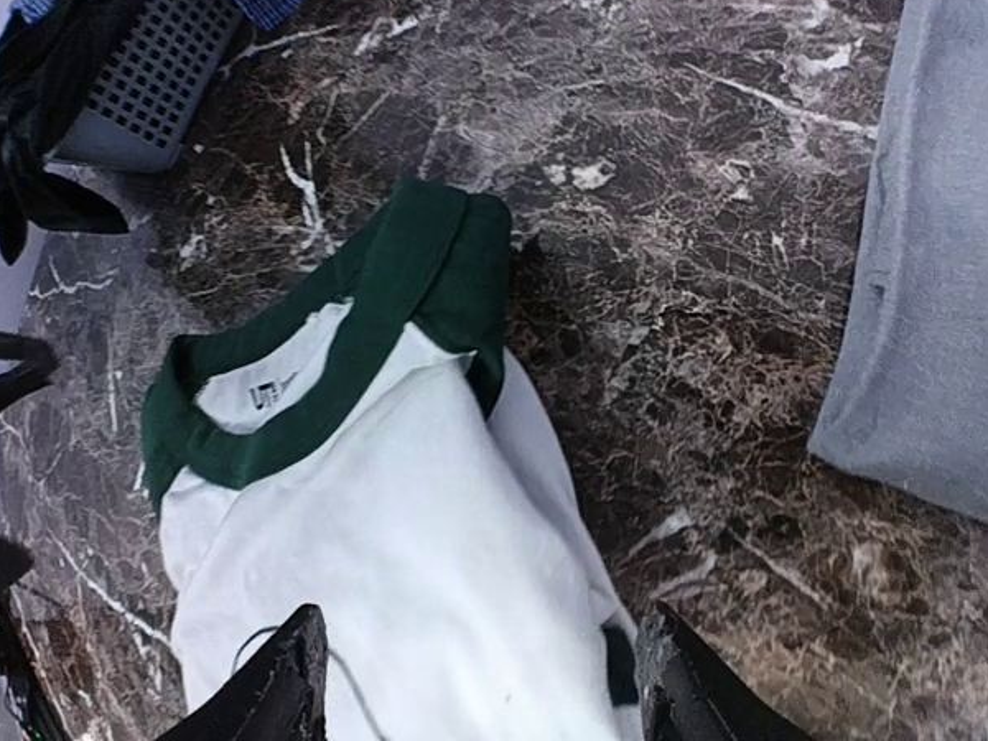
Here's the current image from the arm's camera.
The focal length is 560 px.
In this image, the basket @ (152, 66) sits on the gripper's left.
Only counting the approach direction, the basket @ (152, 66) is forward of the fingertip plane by 30.2 cm.
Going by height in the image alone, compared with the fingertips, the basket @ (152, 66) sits higher.
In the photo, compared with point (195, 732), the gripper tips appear higher.
